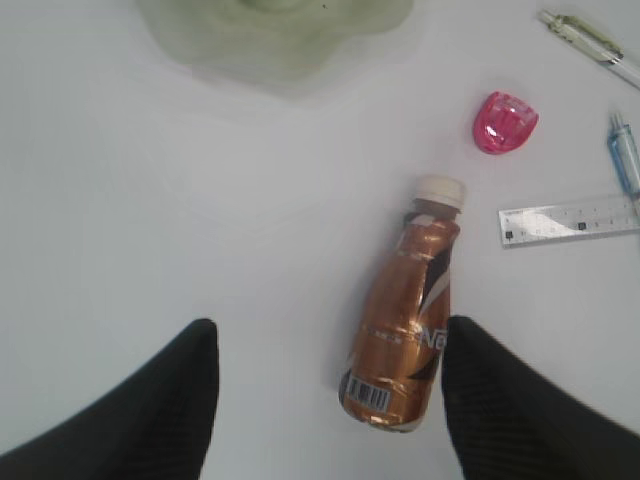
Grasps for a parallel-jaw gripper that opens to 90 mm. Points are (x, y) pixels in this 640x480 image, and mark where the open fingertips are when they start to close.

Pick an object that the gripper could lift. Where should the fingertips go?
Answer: [[355, 278], [464, 312]]

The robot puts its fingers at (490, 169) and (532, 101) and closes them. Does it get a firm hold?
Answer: Yes

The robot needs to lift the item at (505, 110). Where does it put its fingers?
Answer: [[476, 85], [517, 164]]

